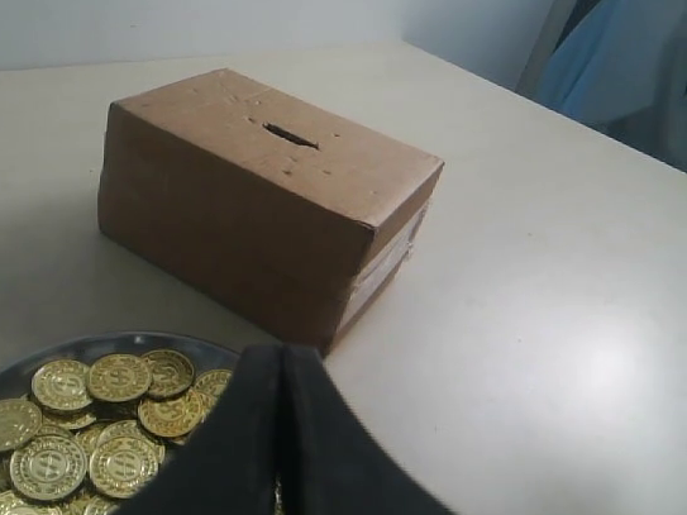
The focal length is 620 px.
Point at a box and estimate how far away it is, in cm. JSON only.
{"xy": [277, 205], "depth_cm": 37.0}
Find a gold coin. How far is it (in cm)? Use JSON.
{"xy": [8, 423], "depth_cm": 30.3}
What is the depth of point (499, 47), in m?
1.380
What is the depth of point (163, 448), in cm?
32.0
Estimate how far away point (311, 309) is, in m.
0.386
